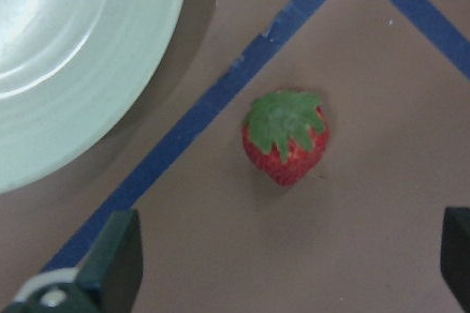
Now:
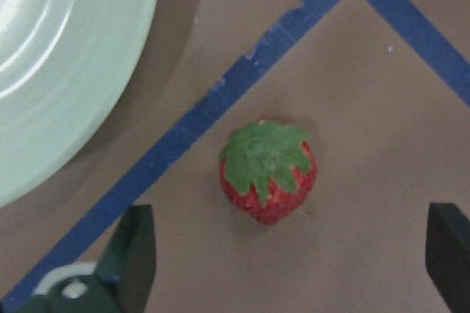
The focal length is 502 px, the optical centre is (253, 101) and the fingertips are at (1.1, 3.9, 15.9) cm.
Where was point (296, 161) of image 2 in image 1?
[312, 122]
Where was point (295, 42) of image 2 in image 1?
[306, 19]
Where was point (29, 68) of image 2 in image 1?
[69, 51]
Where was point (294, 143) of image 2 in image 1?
[309, 106]
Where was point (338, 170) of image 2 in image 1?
[348, 136]
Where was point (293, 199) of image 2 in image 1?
[310, 157]
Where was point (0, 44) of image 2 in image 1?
[42, 31]
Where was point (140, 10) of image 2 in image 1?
out of view
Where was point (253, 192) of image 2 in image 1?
[275, 150]
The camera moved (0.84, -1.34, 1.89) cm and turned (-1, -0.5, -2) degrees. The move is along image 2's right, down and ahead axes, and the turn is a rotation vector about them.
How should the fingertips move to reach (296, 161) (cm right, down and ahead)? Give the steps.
Same point in image 1: (312, 122)
Lens distortion: small
Without the rotation = (312, 122) rotated by (1, 0.5, 2) degrees = (316, 115)
Shift in y = 115 - 161 = -46 px
Pixels from centre = 115 - 101 = 14 px
Depth = (focal length × move down - pixels from centre × move ahead) / shift = (502 × (-1.34) - 14 × 1.89) / (-46) = (-672.68 - 26.46) / (-46) = -699.14 / (-46) = 15.2 cm
Right of the camera = (x - centre x) × depth / focal length = (296 - 253) × 15.2 / 502 = 1.3 cm
Down from the camera = (y - centre y) × depth / focal length = (161 - 101) × 15.2 / 502 = 1.8 cm
Offset = (right, down, depth) - fingertips = (1.3, 1.8, 15.2) - (1.1, 3.9, 15.9) = (0.2, -2.1, -0.7) cm
If I closed now, would that point be between the fingertips? no
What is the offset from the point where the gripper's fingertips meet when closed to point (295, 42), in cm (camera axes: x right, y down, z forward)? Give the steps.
Same point in image 1: (306, 19)
Lens distortion: small
Without the rotation = (306, 19) rotated by (1, 0.5, 2) degrees = (314, 12)
Shift in y = 12 - 42 = -30 px
Pixels from centre = 12 - 101 = -89 px
Depth = (focal length × move down - pixels from centre × move ahead) / shift = (502 × (-1.34) - (-89) × 1.89) / (-30) = (-672.68 - (-168.21)) / (-30) = -504.47 / (-30) = 16.8 cm
Right of the camera = (x - centre x) × depth / focal length = (295 - 253) × 16.8 / 502 = 1.4 cm
Down from the camera = (y - centre y) × depth / focal length = (42 - 101) × 16.8 / 502 = -2.0 cm
Offset = (right, down, depth) - fingertips = (1.4, -2.0, 16.8) - (1.1, 3.9, 15.9) = (0.3, -5.9, 0.9) cm
If I closed now, would that point be between the fingertips? no
